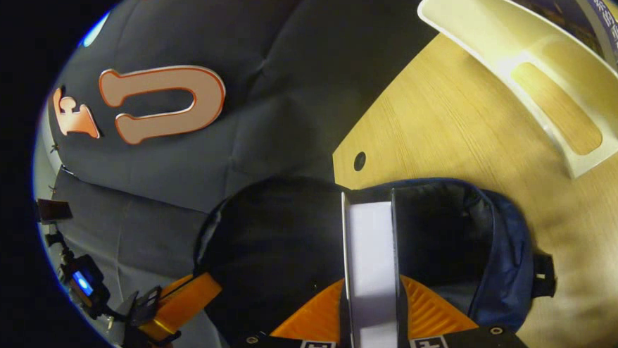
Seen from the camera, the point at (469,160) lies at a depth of 28.5cm.
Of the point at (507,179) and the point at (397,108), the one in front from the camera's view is the point at (507,179).
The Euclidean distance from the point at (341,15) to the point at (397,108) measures 28.0cm.
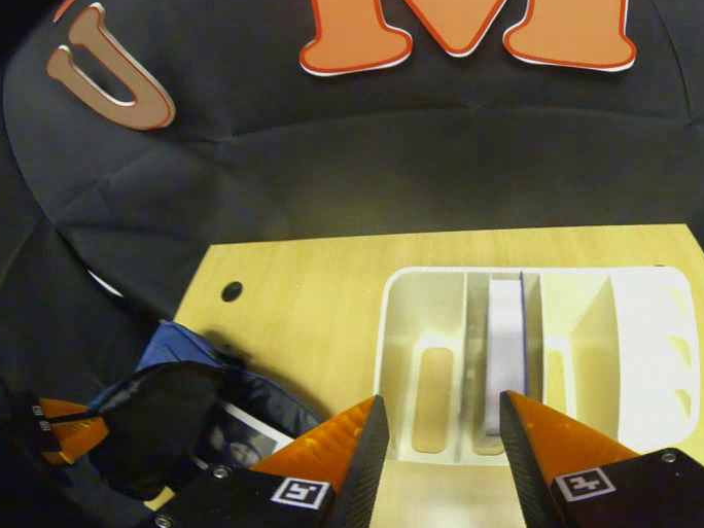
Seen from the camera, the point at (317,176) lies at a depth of 49.6cm.
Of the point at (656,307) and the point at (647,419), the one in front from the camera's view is the point at (647,419).
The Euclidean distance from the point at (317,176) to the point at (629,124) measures 45.6cm.
